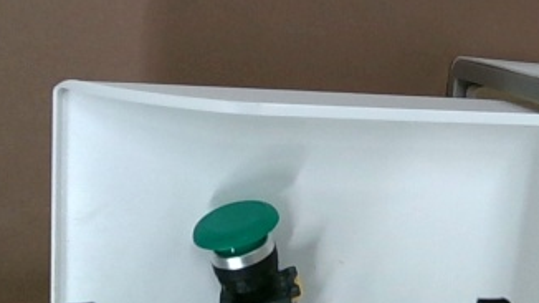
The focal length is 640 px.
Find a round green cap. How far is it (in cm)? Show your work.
Location: (232, 229)
Opposite edges: (200, 246), (274, 209)
Span in the image = √((274 − 200)² + (246 − 209)²) = 83 px
True span ≈ 3.6 cm
Distance = focal length × true span ÷ span in the image = 640 × 3.6 ÷ 83 = 27.8 cm
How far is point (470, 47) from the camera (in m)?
0.393
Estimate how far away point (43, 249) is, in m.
0.373
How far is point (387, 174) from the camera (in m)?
0.321
